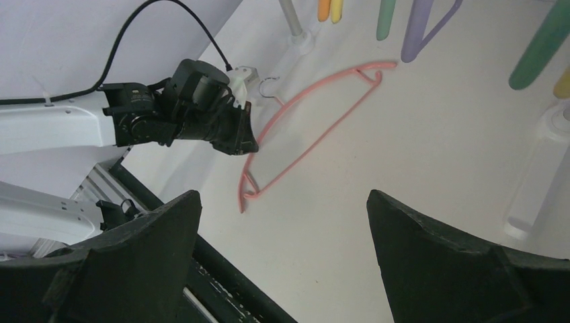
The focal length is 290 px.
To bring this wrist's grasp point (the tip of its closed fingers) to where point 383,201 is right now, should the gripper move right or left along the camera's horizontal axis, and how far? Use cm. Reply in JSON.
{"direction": "right", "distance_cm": 4.3}

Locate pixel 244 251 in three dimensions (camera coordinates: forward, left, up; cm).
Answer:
(53.6, 8.0, -16.6)

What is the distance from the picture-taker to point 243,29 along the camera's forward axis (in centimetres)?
76.9

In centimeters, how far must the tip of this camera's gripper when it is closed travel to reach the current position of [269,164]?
43.8

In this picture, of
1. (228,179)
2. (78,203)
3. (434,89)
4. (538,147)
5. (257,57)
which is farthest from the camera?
(257,57)

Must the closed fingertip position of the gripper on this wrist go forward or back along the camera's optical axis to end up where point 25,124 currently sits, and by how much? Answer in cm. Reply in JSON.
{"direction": "forward", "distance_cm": 16.4}

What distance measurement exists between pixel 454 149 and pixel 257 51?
0.496 metres

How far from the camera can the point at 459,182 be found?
0.449 metres

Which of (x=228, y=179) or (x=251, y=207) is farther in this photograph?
(x=228, y=179)

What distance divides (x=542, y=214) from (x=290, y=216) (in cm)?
37.3

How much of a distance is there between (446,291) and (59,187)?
91.2 cm

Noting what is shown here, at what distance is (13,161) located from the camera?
2.098 ft

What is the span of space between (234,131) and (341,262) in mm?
283

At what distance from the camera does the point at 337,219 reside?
497 mm

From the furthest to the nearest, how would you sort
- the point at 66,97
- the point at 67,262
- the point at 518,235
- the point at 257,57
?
the point at 257,57, the point at 518,235, the point at 66,97, the point at 67,262

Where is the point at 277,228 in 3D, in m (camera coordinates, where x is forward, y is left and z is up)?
(0.530, 0.019, -0.122)

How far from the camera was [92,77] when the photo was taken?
686 mm

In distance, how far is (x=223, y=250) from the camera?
55.2 cm

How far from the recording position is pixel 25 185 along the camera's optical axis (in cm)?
67.6

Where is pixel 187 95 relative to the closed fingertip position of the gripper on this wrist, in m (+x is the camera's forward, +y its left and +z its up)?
(0.250, 0.137, 0.108)

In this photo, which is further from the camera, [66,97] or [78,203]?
[78,203]

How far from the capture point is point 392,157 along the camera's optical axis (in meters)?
0.502

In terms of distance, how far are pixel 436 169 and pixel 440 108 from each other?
11.4cm

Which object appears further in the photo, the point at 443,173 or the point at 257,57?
the point at 257,57

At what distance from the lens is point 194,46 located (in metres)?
0.858

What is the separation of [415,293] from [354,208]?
0.407 m

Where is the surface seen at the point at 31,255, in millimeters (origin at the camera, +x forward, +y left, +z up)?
(736, 658, -240)
